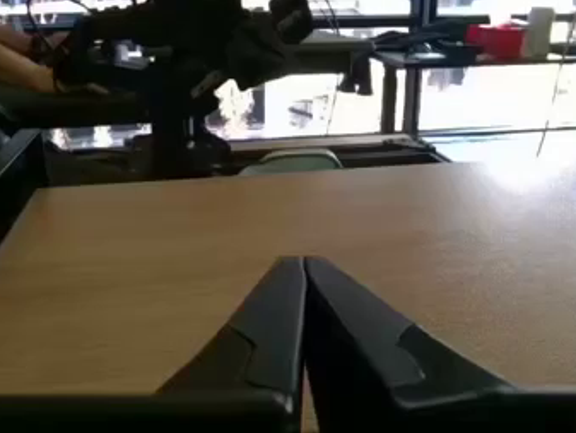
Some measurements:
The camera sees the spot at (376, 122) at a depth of 307.2 cm.
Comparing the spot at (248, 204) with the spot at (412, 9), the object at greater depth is the spot at (412, 9).
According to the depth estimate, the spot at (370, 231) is 25.2 cm from the camera.
